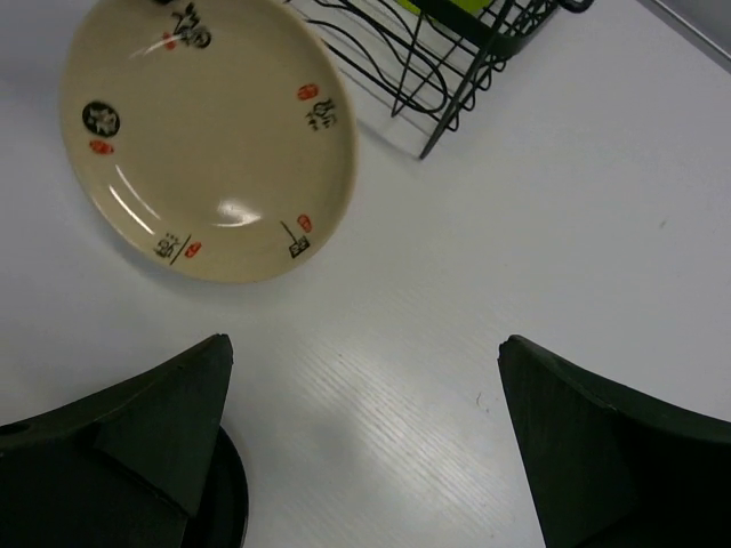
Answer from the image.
Give the distance from the end effector fingertips to the cream plate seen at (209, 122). Report lengths in metres. Reply in plain English.
Distance from the claw tips to the cream plate is estimated at 0.16m.
Is the pointing axis of your fingers within 0.05m of the rack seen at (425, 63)? Write 1 for yes and 0 for no.
0
How far forward until the jaws are level with the rack, in metres? Reply in plain English.
Along the gripper's pointing direction, the rack lies ahead of the fingertips by 0.34m.
